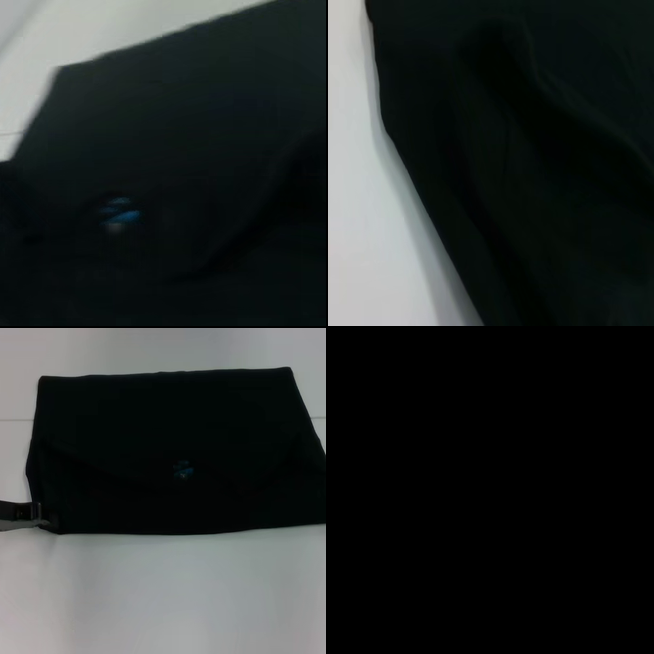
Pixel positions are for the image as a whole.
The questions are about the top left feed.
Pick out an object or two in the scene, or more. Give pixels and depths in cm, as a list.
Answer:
- label (117,213): 43.0 cm
- shirt (220,209): 36.3 cm

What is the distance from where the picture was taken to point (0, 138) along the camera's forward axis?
2.295 ft

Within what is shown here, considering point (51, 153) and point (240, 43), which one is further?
point (51, 153)

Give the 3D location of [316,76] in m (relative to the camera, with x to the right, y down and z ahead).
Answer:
(0.137, -0.078, 0.396)

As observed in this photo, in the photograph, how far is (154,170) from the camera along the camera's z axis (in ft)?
1.45

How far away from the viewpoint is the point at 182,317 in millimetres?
322

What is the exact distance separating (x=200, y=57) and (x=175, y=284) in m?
0.28

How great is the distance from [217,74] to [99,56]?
264mm

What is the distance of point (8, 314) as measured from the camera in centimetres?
42.9

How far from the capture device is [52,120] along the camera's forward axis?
62.8cm

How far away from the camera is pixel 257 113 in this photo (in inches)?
16.06

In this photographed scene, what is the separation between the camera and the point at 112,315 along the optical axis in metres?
0.36

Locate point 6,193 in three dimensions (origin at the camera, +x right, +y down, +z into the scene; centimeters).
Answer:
(-19.0, 3.7, 53.7)

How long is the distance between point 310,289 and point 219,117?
0.665 feet

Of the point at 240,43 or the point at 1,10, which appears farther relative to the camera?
the point at 1,10

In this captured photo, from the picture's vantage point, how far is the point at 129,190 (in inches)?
17.40

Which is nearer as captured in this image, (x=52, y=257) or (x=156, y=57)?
(x=52, y=257)

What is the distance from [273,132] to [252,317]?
0.16 meters
